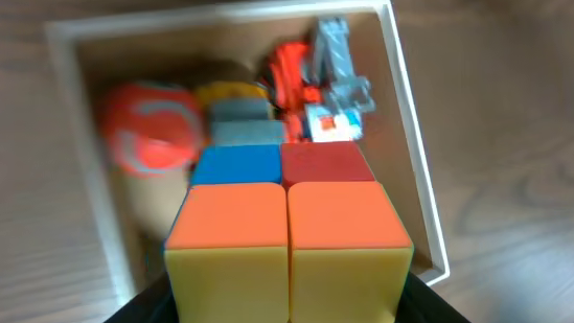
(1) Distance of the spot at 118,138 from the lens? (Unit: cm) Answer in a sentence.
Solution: The distance between the lens and the spot at 118,138 is 17.9 centimetres.
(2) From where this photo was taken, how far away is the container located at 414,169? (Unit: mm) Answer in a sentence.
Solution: The container located at 414,169 is at a depth of 222 millimetres.
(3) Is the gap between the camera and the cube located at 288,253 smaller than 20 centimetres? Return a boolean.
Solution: True
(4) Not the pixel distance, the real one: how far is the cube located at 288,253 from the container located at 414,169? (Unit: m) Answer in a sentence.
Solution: The actual distance between the cube located at 288,253 and the container located at 414,169 is close to 0.173 metres.
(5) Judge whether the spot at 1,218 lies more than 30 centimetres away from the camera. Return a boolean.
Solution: False
